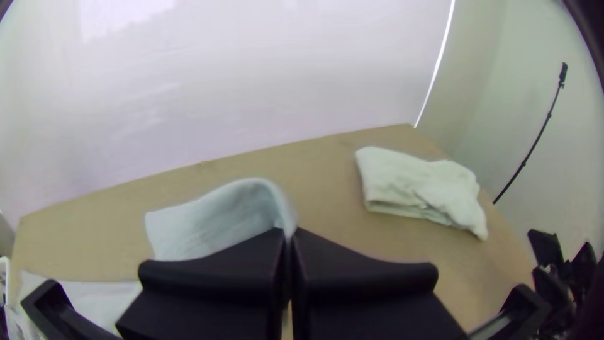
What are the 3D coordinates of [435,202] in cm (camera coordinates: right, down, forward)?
(26.3, 5.0, 31.7)

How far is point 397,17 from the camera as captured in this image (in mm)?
463

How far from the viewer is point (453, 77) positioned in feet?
2.48

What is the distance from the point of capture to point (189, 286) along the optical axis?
3.8 centimetres

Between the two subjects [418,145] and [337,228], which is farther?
[418,145]

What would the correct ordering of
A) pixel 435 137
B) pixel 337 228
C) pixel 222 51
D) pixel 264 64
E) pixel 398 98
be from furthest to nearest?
pixel 435 137
pixel 398 98
pixel 264 64
pixel 222 51
pixel 337 228

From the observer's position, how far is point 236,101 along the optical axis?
47.2cm

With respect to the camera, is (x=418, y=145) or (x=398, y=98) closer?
(x=418, y=145)

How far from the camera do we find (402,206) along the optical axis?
332 mm

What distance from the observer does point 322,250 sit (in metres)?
0.06

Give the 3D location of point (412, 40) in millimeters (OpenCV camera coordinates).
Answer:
(424, -451, 540)

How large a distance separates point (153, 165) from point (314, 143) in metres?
0.40

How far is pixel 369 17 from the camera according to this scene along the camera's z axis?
17.45 inches

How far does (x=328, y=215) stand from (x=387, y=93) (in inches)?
21.50

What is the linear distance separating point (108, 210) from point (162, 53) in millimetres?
316

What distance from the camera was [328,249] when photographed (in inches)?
2.56

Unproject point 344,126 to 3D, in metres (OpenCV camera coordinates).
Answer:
(0.185, -0.152, 0.672)

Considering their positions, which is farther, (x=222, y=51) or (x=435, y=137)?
(x=435, y=137)

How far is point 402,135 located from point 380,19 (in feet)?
1.13

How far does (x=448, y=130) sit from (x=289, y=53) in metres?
1.16

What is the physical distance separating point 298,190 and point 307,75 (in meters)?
0.31

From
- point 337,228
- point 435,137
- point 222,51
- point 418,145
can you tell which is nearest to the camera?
point 337,228

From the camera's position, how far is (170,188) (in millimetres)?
350
